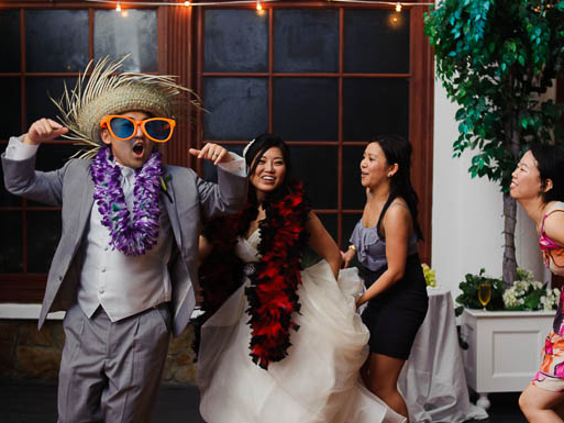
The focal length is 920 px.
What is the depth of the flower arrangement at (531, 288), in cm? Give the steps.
Edges: (503, 292), (559, 293)
True size ≈ 33.7 cm
Apparent size = √((559 − 503)² + (293 − 292)²) = 56 px
Distance = focal length × true size / apparent size = 920 × 33.7 / 56 = 553.6 cm
